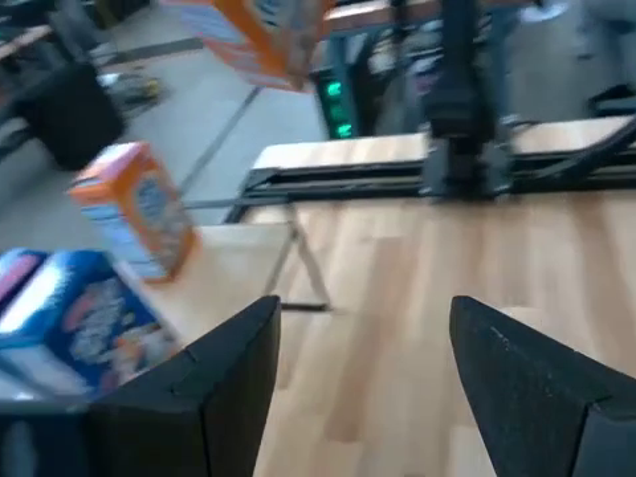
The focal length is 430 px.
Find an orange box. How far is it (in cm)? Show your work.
Pixel: (125, 194)
Opposite edges: (99, 155), (177, 271)
Apparent span = sqrt((177 - 99)^2 + (271 - 155)^2) = 140 px
Physical span ≈ 12.9 cm
Depth = focal length * physical span / apparent span = 430 * 12.9 / 140 = 39.6 cm
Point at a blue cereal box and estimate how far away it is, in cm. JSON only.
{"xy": [78, 333], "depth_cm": 25.5}
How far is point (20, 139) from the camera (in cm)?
340.5
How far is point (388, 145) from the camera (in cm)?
78.4
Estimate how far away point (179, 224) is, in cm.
44.0
